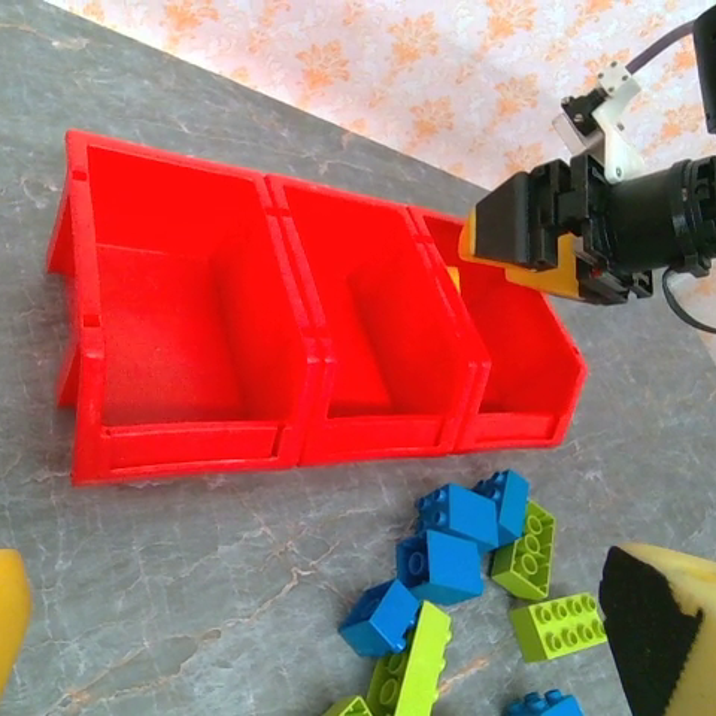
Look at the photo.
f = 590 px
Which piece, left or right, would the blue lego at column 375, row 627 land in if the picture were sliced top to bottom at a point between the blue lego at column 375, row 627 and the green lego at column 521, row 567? Left.
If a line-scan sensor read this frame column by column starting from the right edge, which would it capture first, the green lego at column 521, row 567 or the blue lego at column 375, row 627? The green lego.
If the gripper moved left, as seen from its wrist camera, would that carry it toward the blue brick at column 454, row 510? No.
